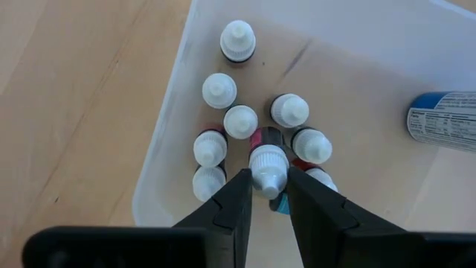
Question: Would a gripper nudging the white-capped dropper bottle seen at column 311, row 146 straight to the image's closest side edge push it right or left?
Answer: Right

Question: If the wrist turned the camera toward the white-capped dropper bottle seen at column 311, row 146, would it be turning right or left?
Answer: Right

